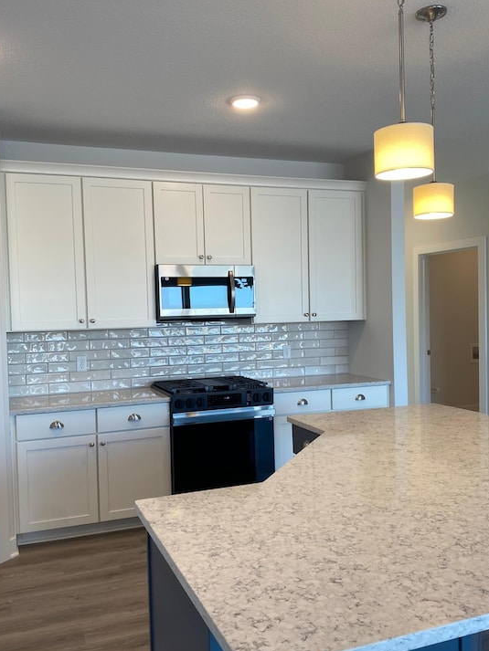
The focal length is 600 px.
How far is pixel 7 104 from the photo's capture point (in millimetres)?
3348

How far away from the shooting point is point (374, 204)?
456 cm

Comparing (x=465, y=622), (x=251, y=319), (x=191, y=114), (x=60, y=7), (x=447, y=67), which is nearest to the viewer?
(x=465, y=622)

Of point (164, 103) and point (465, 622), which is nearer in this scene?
point (465, 622)

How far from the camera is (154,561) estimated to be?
169 centimetres

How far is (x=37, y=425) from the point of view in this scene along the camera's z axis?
364 cm

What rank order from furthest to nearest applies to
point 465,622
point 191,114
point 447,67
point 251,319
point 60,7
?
point 251,319, point 191,114, point 447,67, point 60,7, point 465,622

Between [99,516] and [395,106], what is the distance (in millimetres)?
3092

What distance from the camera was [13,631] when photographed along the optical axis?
2.70m

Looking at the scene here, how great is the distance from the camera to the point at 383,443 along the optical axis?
7.65 ft

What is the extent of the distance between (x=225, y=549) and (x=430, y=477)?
0.78 meters

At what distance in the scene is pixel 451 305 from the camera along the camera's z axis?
24.0ft

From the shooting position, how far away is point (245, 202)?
432cm

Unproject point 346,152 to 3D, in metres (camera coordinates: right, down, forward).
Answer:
(0.79, -1.32, 4.61)

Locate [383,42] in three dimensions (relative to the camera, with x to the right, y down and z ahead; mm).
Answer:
(619, -1262, 2685)

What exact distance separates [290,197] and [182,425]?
1.85 metres

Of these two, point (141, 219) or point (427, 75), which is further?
point (141, 219)

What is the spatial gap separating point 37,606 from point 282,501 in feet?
6.21

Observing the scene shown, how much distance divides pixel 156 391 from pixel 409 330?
3564mm

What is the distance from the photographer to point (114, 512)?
150 inches

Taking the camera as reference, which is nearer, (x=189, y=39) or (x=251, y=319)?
(x=189, y=39)

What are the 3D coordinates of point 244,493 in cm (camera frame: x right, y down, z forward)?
(0, 51, 180)

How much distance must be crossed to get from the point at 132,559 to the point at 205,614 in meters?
2.59
